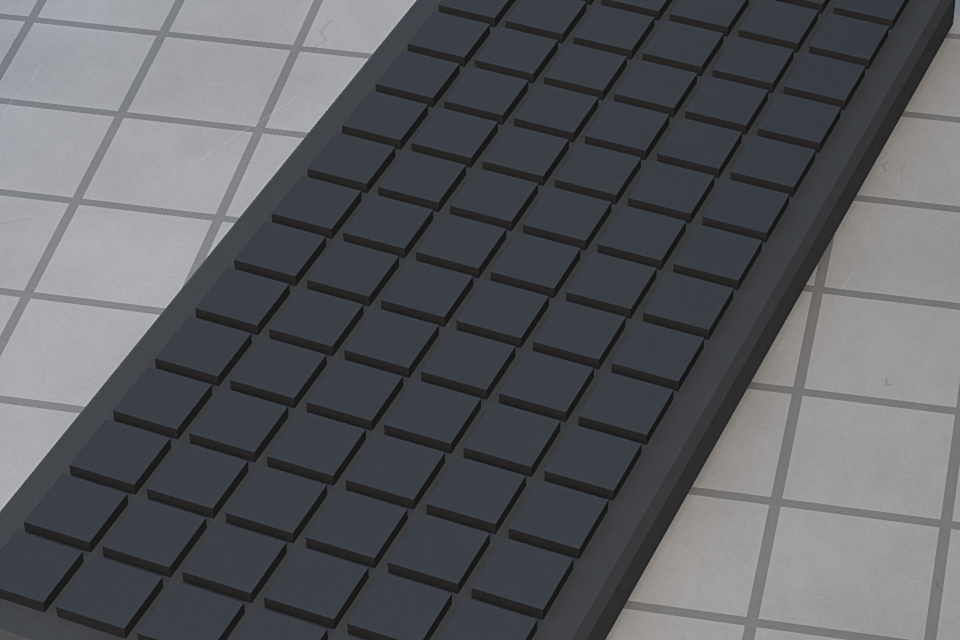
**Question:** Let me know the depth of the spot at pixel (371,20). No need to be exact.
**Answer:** About 0.79 metres

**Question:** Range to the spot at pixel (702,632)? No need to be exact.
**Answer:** About 0.61 metres

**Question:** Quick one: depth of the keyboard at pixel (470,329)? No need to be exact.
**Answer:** About 0.67 metres

